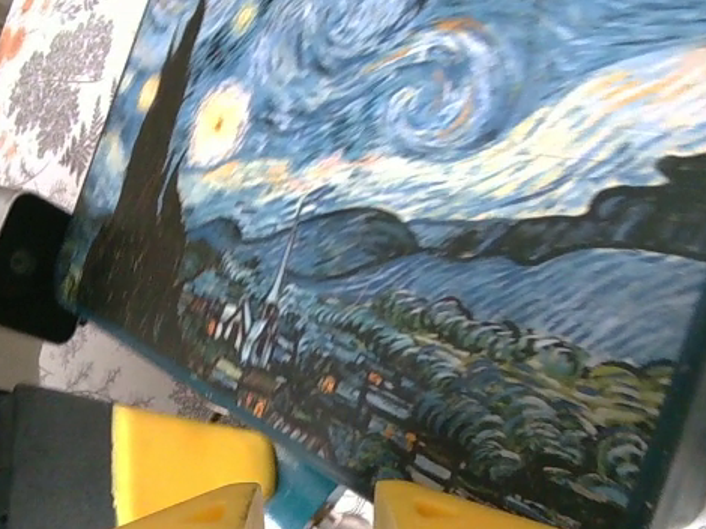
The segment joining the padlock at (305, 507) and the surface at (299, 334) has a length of 5 centimeters.
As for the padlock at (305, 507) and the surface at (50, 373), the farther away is the surface at (50, 373).
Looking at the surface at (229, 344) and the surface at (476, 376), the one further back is the surface at (229, 344).
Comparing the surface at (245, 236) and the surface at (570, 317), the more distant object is the surface at (245, 236).
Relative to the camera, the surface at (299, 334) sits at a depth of 11 centimeters.
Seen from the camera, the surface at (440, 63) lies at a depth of 10 centimeters.
